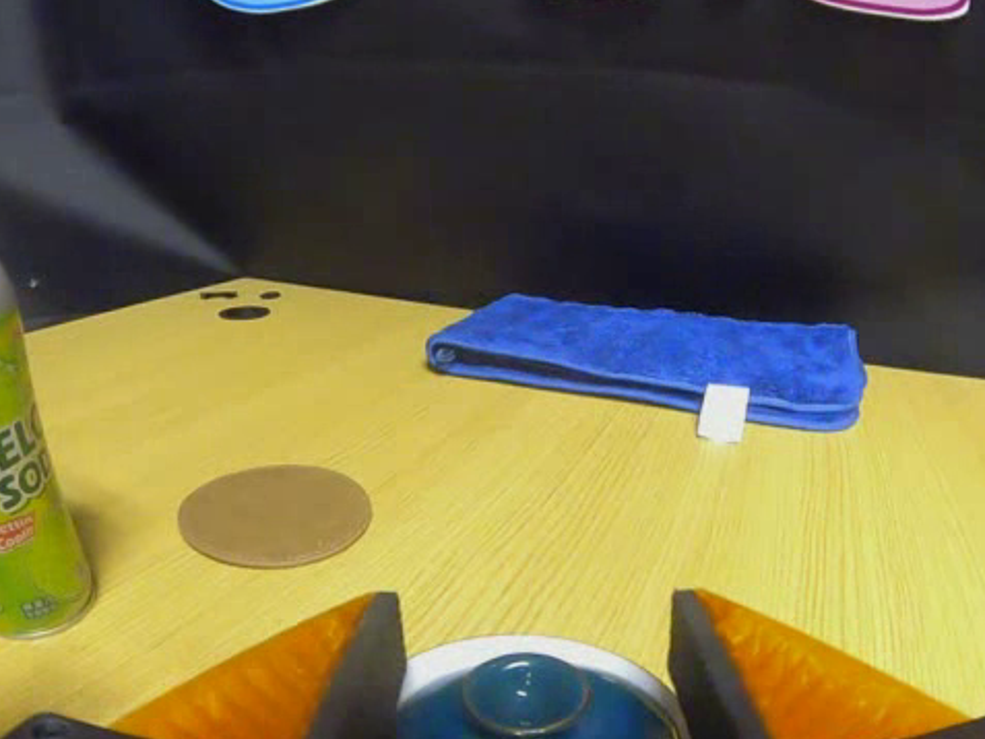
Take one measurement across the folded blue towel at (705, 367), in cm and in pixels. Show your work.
Physical size ≈ 36.3 cm
Edges: (428, 341), (864, 382)
Size in the image = √((864 − 428)² + (382 − 341)²) = 438 px
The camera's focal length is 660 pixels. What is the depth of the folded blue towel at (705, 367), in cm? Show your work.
Depth = focal length × physical size / size in the image = 660 × 36.3 / 438 = 54.7 cm
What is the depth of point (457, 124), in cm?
61.6
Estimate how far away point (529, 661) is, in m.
0.12
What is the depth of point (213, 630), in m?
0.21
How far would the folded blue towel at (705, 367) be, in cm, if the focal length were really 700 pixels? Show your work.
Depth = focal length × physical size / size in the image = 700 × 36.3 / 438 = 58.0 cm
